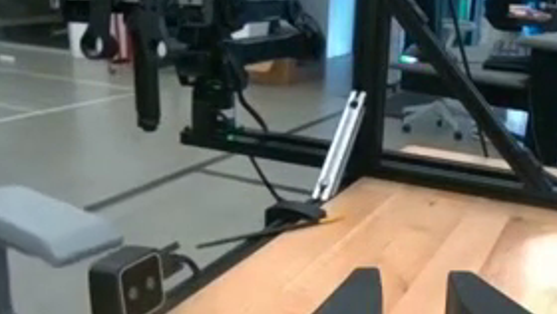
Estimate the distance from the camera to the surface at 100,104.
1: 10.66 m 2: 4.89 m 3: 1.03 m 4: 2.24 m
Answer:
2
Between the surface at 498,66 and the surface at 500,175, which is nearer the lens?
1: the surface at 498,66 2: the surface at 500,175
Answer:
2
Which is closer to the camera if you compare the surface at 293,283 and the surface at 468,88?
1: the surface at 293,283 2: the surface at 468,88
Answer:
1
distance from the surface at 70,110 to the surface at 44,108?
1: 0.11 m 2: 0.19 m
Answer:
2
